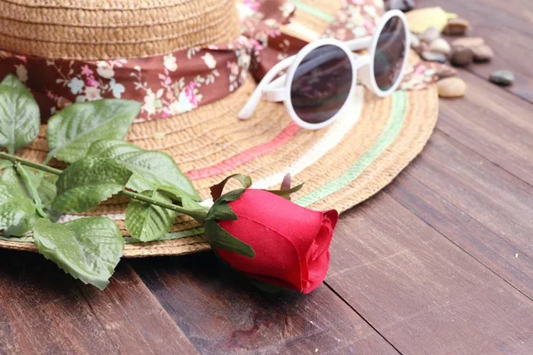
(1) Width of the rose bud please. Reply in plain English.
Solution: A grasp on the rose bud requires a jaw opening of about 0.044 m.
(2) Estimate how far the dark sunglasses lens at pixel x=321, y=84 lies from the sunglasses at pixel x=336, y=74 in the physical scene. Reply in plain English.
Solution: The distance of the sunglasses at pixel x=336, y=74 from the dark sunglasses lens at pixel x=321, y=84 is about 0.015 m.
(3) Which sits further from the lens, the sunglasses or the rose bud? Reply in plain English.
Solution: From the camera's viewpoint, the farther of the rose bud and the sunglasses is the sunglasses.
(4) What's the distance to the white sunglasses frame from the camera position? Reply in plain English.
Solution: The picture puts the white sunglasses frame at a depth of 0.724 m.
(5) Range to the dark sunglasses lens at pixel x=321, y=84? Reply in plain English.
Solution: The camera is separated from the dark sunglasses lens at pixel x=321, y=84 by 0.699 m.
